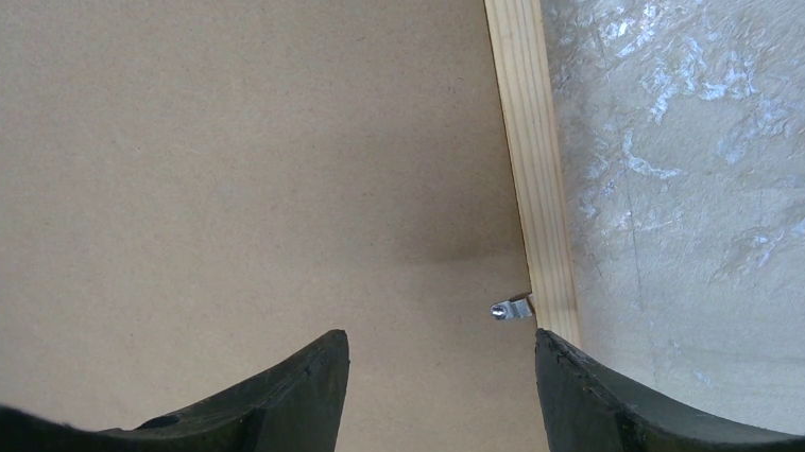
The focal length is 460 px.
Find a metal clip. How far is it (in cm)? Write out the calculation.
Location: (515, 308)
Endpoints: (490, 310), (531, 304)
Apparent size = sqrt((531 - 490)^2 + (310 - 304)^2) = 41 px
Real size: about 1.7 cm
Depth = focal length * real size / apparent size = 460 * 1.7 / 41 = 19.1 cm
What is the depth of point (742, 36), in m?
0.136
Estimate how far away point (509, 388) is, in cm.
20.4
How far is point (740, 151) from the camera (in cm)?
14.9
